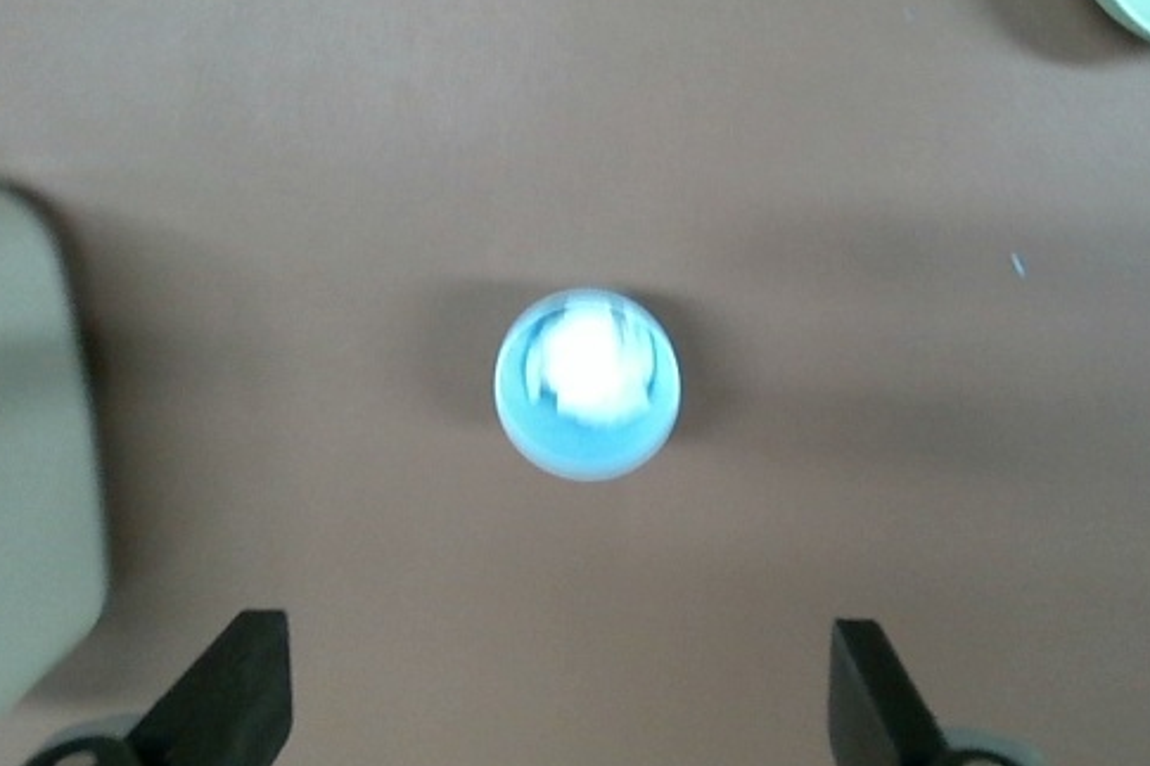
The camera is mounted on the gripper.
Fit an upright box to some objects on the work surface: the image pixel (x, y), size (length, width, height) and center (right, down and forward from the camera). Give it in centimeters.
blue cup: [589, 385], [8.0, 7.3, 7.3], [0.7, -0.5, 42.7] cm

